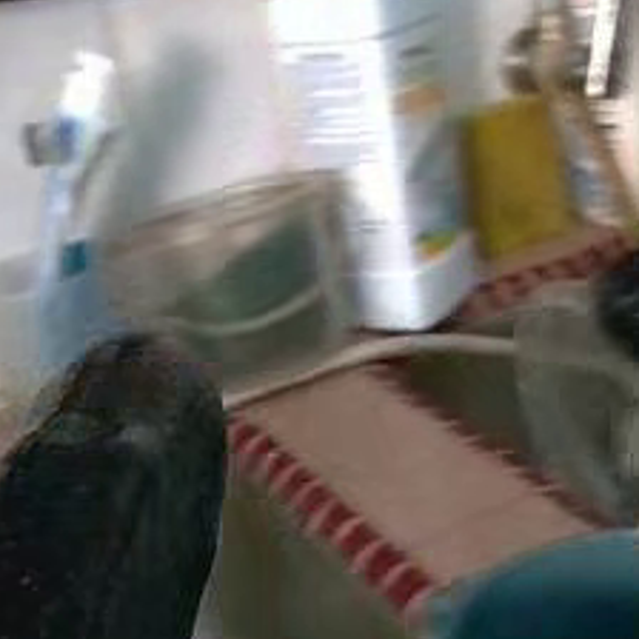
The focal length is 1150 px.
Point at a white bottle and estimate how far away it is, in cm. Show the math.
Pixel: (363, 24)
Endpoints: (300, 124), (447, 106)
Size in the image = sqrt((447 - 300)^2 + (124 - 106)^2) = 148 px
Physical size: about 8.0 cm
Distance from the camera = focal length * physical size / size in the image = 1150 * 8.0 / 148 = 62.2 cm
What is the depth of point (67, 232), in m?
0.552
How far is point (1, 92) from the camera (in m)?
0.586
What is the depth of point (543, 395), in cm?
60.8
